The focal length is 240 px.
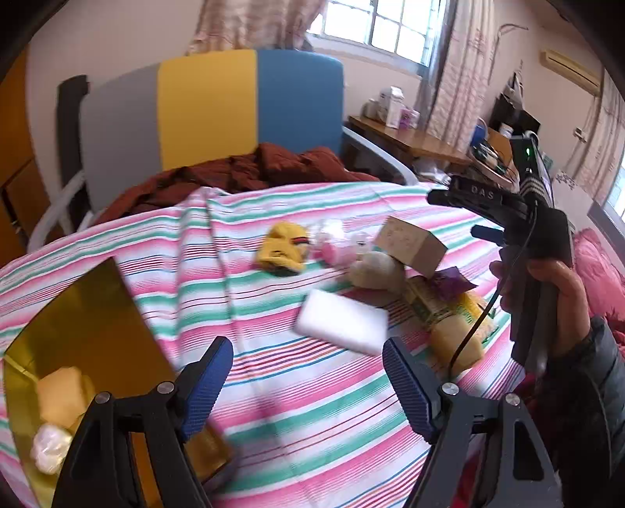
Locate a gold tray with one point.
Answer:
[82, 324]

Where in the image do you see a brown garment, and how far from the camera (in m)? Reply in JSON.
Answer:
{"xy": [241, 176], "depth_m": 0.690}

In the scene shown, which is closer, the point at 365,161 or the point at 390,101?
the point at 390,101

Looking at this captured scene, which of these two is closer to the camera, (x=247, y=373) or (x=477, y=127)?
(x=247, y=373)

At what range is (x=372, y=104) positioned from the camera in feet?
3.554

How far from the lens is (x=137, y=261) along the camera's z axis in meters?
0.300

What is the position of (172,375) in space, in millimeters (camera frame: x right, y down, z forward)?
(-139, 106, 203)

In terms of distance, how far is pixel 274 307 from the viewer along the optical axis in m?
0.279

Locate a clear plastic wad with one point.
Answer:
(49, 451)

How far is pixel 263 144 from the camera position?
72.6cm

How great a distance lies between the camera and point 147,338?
0.225 m

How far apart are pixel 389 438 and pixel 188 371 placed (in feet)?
0.666

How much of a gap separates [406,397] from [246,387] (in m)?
0.169

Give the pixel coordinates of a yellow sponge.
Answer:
(62, 395)

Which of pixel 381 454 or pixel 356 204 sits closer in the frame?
pixel 381 454

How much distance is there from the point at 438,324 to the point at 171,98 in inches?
39.77

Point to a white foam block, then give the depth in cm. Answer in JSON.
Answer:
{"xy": [343, 322], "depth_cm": 25.5}

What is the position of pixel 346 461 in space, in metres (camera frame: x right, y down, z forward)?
(0.036, 0.171, 0.167)

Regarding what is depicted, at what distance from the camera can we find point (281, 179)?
61.4cm

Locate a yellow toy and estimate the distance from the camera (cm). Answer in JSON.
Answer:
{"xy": [283, 250], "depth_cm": 29.6}

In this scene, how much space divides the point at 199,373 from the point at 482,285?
0.452 m

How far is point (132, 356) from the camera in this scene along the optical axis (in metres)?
0.208

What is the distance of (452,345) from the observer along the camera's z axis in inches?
9.05
